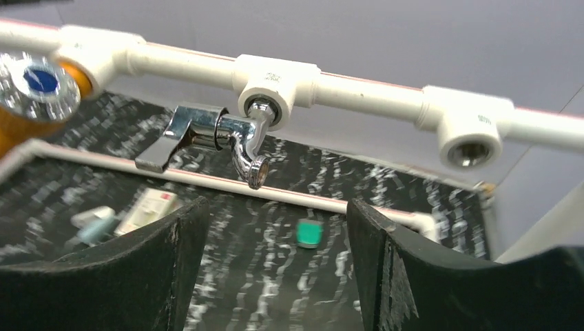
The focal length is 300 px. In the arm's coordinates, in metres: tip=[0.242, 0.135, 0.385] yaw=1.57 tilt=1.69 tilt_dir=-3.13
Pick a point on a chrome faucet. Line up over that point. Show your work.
Chrome faucet: at (203, 127)
Spot straight below the gripper: below the picture
Offset right in the picture ≈ -0.045 m
Offset up in the picture ≈ 0.049 m
Picture right, in the arm's axes = (cos(yaw), sin(yaw)) = (cos(1.57), sin(1.57)) = (0.001, 1.000)
Picture up, in the arm's axes = (-sin(yaw), cos(yaw)) = (-1.000, 0.001)
Move = offset right × picture right + offset up × picture up = -0.045 × (0.001, 1.000) + 0.049 × (-1.000, 0.001) = (-0.049, -0.045) m
New position = tip + move = (0.242, 0.135) + (-0.049, -0.045) = (0.193, 0.090) m
Distance to move = √((-0.049)² + (-0.045)²) = 0.067 m
Already lined up (within 0.02 m)? 0.067 ≥ 0.02, so no
